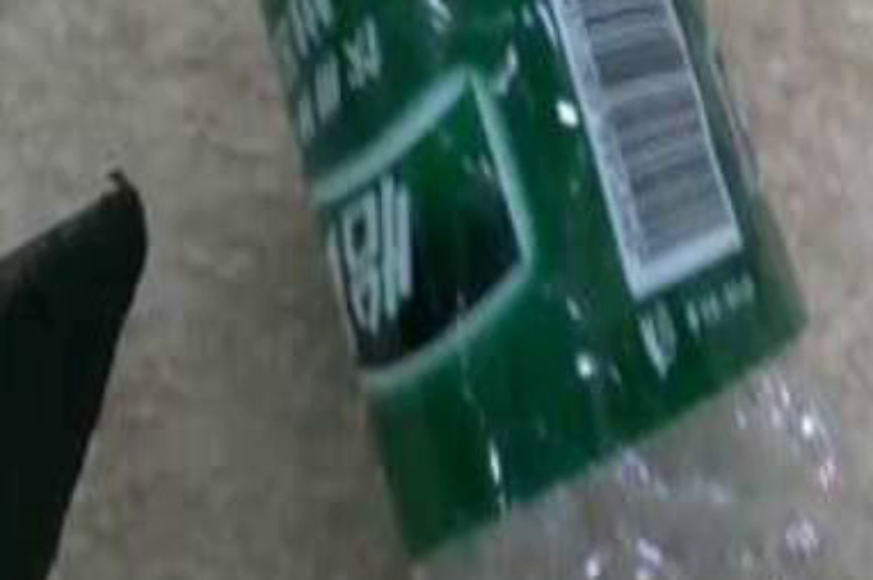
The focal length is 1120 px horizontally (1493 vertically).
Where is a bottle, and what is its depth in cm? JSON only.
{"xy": [561, 282], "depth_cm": 12.3}
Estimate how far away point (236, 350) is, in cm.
17.9
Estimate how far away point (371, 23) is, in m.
0.127
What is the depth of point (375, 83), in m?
0.127
